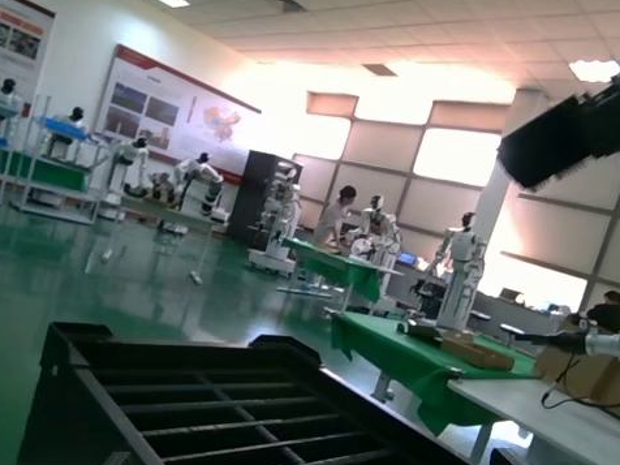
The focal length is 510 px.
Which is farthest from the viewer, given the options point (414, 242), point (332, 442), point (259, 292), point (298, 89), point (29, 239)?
point (298, 89)

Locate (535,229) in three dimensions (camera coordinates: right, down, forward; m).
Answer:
(2.968, -0.030, 6.801)

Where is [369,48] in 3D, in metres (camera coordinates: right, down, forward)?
(0.795, -2.474, 7.000)

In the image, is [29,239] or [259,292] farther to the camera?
[259,292]

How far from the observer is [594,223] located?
6.44 meters

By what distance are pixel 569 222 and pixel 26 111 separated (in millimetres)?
7155

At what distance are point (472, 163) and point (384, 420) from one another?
7.34m

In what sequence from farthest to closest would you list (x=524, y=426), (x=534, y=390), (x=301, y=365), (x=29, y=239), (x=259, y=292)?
(x=259, y=292) > (x=29, y=239) > (x=534, y=390) > (x=524, y=426) > (x=301, y=365)

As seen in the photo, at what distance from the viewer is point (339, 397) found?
59.9cm

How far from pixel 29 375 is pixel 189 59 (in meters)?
6.57

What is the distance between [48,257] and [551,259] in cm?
582.1

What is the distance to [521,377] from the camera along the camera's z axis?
74.99 inches

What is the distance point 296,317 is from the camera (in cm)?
497.0

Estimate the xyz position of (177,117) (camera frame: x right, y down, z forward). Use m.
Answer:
(-2.028, -1.751, 7.824)

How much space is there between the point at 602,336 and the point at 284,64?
7.83 m

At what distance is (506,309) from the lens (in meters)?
6.46

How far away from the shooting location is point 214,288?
16.498ft

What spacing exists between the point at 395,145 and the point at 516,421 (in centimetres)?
688.7

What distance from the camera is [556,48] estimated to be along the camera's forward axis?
5596 mm

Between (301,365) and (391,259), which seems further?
(391,259)

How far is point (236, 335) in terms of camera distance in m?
3.84

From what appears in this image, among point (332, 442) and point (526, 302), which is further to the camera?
point (526, 302)

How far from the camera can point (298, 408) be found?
0.56 metres
